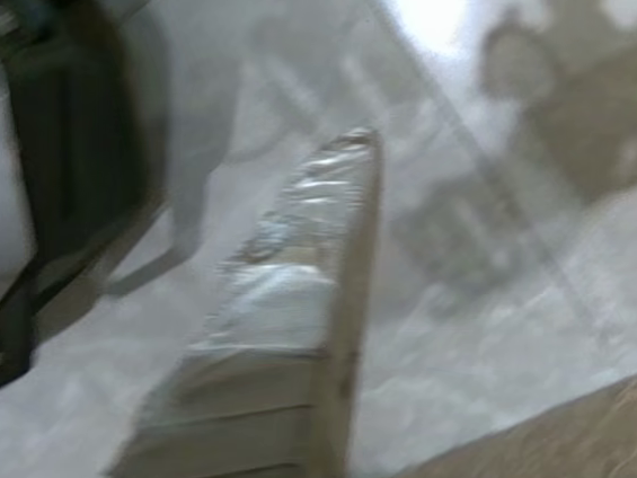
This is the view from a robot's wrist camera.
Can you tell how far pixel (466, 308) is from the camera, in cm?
75.8

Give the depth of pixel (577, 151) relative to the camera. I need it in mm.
640

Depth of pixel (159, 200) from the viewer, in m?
0.844

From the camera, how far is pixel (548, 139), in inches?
25.4

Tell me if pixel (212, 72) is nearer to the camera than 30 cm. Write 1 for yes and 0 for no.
0

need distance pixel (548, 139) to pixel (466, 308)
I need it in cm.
20.8

